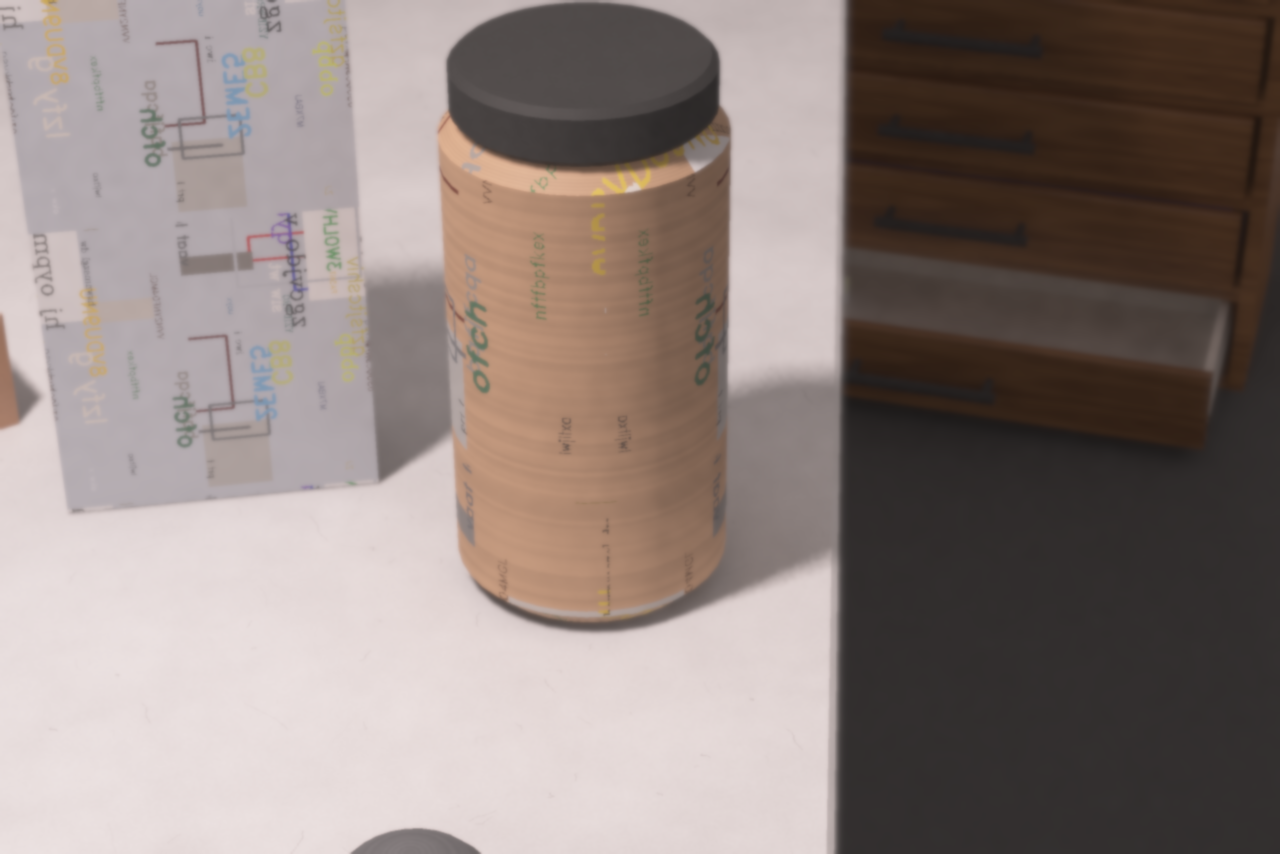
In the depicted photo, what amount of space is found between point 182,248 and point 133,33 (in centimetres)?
6.2

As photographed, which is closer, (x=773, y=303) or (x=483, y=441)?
(x=483, y=441)

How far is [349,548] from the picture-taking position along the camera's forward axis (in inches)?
28.72

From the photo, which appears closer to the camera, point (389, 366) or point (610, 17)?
point (610, 17)

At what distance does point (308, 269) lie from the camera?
717 millimetres

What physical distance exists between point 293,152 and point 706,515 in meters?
0.143

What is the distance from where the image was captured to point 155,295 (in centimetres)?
71.3

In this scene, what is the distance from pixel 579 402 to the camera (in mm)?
657

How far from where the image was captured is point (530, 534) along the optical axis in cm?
68.2

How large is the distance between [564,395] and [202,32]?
13.1 cm

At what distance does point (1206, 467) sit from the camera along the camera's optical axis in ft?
7.958

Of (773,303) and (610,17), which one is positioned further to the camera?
(773,303)

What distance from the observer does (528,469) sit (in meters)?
0.672

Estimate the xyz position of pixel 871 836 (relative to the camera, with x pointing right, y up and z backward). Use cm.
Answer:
(17.3, -30.5, -200.3)

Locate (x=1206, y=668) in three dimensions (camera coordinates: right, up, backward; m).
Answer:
(0.459, -0.196, -2.174)

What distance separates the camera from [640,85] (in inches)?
24.85

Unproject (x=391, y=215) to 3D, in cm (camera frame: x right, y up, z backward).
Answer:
(-8.3, 7.0, -89.4)

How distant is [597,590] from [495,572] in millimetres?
28

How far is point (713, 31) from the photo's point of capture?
1019mm

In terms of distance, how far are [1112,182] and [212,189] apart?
6.041 ft

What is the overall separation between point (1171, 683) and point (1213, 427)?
1.307 ft
